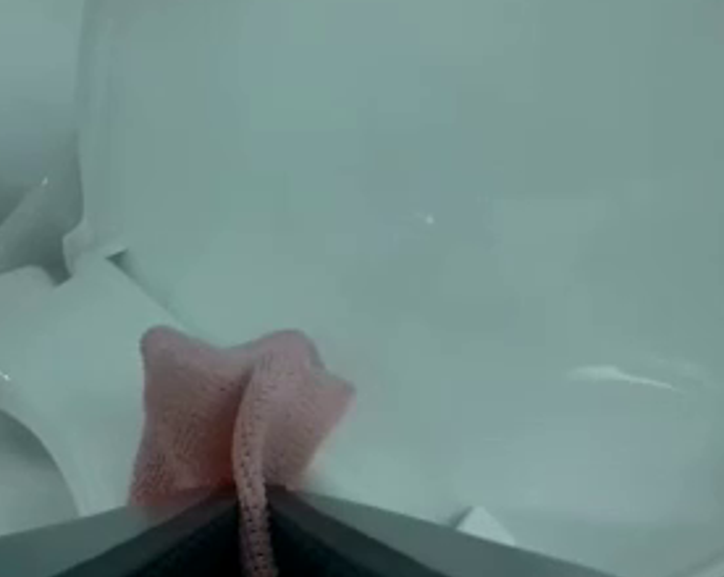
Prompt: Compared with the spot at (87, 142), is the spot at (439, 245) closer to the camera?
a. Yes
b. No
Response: a

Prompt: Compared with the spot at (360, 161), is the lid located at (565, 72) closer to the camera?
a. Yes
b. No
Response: a

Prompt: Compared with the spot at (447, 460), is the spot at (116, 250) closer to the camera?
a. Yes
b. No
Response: b

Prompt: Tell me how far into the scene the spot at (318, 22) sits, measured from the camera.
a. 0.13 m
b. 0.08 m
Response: a

